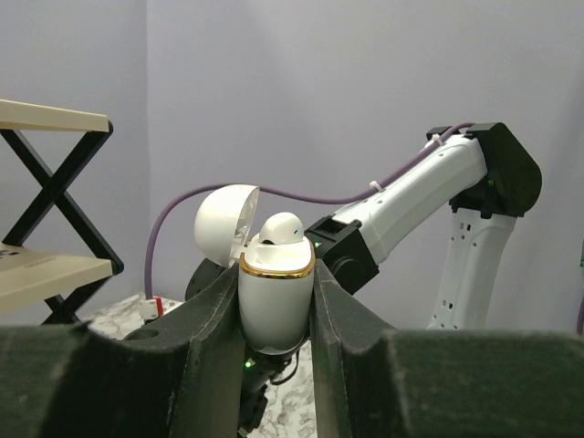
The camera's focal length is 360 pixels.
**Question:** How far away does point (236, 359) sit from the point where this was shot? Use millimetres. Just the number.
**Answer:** 106

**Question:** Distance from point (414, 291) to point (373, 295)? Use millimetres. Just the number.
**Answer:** 91

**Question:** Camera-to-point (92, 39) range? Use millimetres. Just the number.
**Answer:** 791

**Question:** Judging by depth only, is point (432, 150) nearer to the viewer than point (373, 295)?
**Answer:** Yes

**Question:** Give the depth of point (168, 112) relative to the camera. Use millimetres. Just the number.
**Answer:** 939

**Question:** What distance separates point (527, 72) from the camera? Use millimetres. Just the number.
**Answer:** 651

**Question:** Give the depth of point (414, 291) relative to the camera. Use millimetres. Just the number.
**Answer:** 785

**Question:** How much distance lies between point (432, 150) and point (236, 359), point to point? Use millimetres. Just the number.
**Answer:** 363

